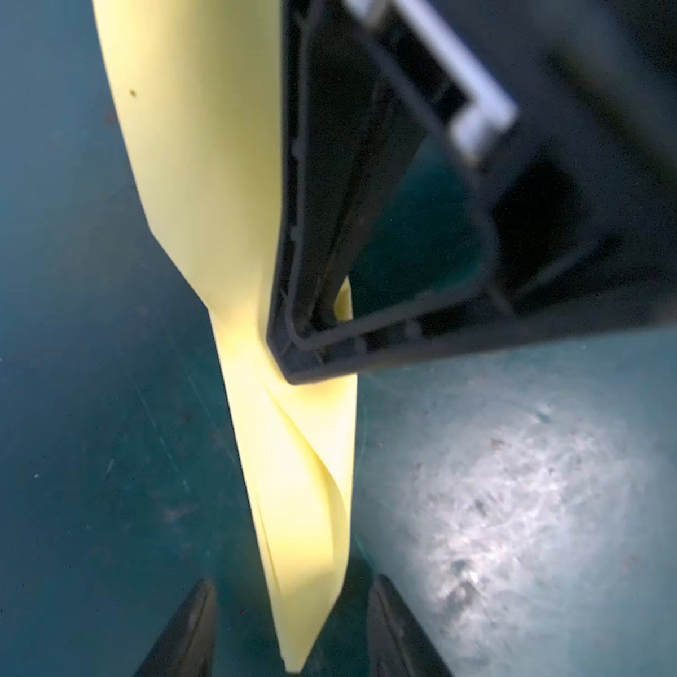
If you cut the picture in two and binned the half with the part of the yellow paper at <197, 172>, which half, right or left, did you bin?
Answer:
left
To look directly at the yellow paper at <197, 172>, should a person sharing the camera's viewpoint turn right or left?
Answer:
left
